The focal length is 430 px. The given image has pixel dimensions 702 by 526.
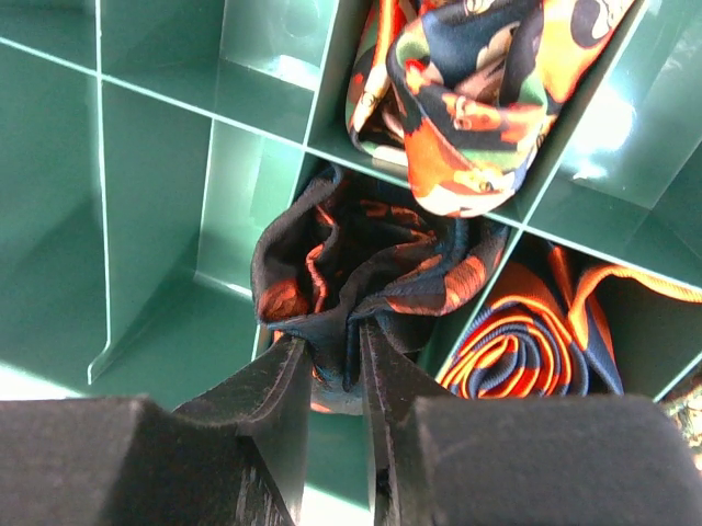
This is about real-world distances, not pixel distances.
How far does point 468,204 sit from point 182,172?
0.410 feet

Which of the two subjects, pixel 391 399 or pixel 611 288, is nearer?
pixel 391 399

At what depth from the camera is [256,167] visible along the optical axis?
19.1 centimetres

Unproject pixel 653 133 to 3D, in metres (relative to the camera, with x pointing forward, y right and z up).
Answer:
(0.150, 0.106, 0.047)

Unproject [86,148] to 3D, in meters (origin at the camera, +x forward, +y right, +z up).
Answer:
(0.199, -0.125, 0.054)

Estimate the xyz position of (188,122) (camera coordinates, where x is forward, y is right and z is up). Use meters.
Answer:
(0.167, -0.065, 0.056)

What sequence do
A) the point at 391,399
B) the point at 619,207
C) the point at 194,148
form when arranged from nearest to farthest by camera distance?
the point at 391,399 → the point at 619,207 → the point at 194,148

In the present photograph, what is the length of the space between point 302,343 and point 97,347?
110 mm

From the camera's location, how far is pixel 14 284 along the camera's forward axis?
7.04 inches

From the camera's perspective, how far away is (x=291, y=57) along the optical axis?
0.544 ft

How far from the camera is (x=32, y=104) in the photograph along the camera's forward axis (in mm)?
163

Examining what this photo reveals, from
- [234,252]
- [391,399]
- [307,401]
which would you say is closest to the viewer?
[391,399]

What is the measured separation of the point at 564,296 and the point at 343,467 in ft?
0.34

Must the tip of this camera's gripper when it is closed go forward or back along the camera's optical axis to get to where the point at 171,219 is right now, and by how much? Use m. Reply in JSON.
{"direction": "forward", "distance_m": 0.031}

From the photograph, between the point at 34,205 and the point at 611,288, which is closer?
the point at 611,288

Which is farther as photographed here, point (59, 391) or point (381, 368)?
point (59, 391)

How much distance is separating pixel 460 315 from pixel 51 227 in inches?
7.24

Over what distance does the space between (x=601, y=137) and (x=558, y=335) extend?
75 mm

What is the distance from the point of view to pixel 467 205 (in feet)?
0.34

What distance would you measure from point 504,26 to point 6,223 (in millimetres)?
192

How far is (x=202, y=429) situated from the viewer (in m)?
0.04

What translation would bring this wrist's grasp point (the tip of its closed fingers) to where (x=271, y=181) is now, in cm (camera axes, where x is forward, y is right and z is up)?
(4.4, -3.1, 5.7)

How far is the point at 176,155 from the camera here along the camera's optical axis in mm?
166

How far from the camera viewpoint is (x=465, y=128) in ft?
0.27

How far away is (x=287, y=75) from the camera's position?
0.17m

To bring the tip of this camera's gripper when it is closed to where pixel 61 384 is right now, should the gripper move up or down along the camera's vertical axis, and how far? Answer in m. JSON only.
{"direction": "down", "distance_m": 0.025}

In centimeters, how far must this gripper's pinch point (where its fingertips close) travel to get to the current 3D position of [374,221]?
4.6
